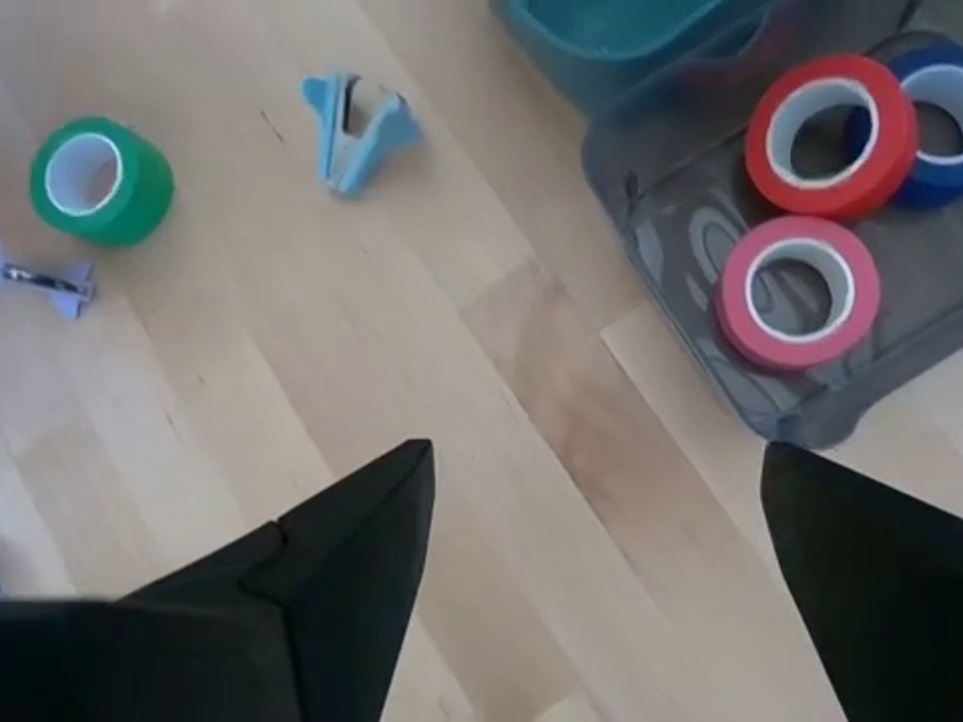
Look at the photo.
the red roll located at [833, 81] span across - 6.5 cm.
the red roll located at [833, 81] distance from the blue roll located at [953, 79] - 5.6 cm.
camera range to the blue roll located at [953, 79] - 26.7 cm.
